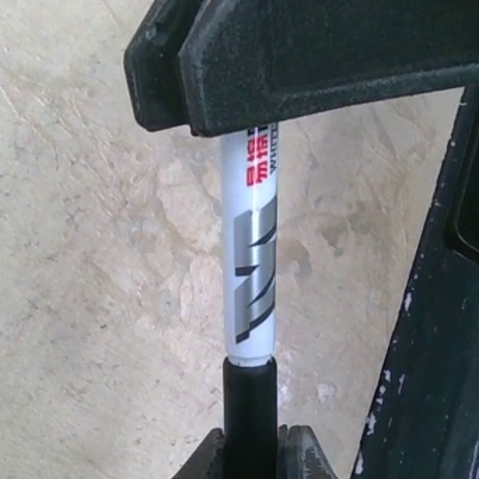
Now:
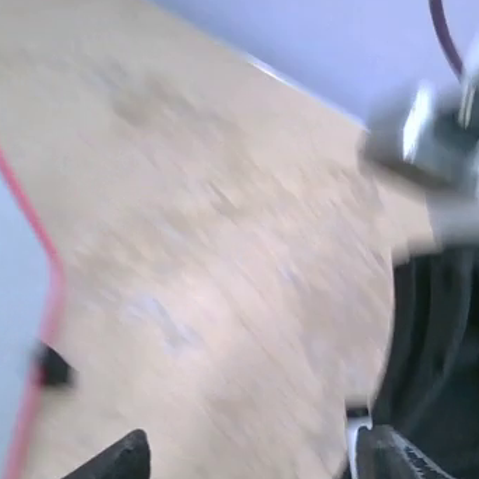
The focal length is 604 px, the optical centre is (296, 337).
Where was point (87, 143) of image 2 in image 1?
out of view
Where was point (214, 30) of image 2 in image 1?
out of view
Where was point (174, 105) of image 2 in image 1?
out of view
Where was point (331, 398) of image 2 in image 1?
hidden
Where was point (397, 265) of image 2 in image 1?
out of view
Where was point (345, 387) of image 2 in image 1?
hidden
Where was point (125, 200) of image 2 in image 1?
out of view
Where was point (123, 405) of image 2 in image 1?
out of view
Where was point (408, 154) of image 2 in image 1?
out of view
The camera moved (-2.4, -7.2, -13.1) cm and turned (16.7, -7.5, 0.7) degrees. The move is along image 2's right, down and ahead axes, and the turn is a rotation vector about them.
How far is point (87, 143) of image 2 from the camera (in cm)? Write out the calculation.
In image 1: out of view, so can't triangulate
Depth by eye ≈ 50.1 cm
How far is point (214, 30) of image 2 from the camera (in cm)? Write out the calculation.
In image 1: out of view, so can't triangulate
Depth by eye ≈ 69.3 cm
